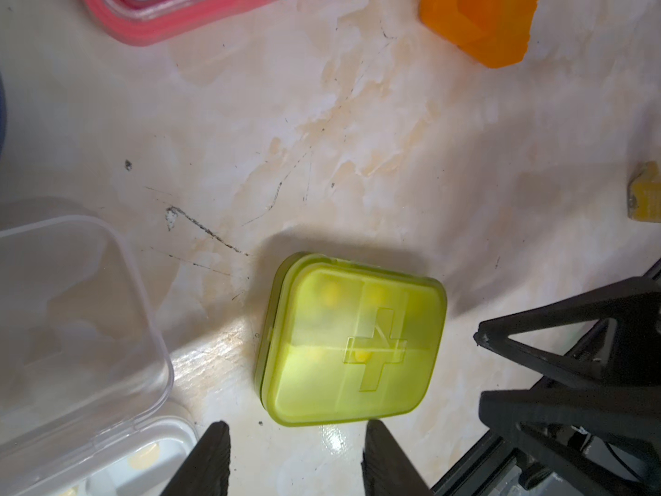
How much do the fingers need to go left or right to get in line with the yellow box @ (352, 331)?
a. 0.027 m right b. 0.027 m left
a. 0.027 m right
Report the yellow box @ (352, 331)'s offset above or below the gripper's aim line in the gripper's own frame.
0.003 m up
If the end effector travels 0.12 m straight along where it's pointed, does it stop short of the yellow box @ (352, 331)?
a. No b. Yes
a. No
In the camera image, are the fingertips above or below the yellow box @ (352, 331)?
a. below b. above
a. below
